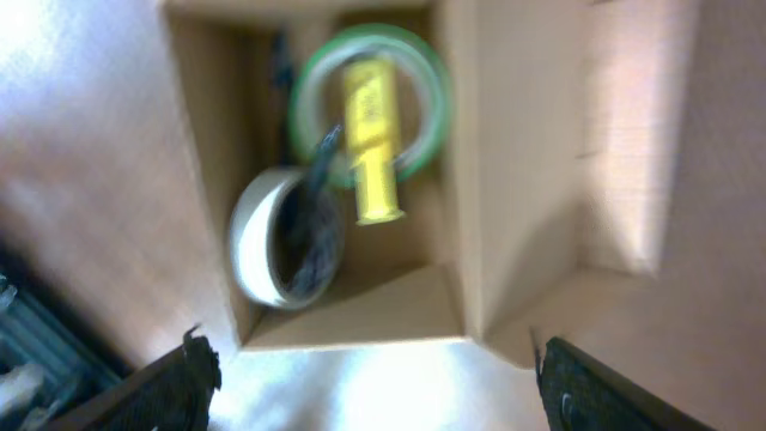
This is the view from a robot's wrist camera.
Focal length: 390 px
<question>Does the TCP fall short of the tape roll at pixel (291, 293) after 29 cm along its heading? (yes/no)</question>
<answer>No</answer>
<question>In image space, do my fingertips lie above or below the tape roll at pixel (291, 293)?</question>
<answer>Below</answer>
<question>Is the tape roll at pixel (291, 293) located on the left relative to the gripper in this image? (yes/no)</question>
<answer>Yes</answer>
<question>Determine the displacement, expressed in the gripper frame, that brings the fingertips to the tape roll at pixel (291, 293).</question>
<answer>5.7 cm to the left, 7.8 cm down, 13.2 cm forward</answer>
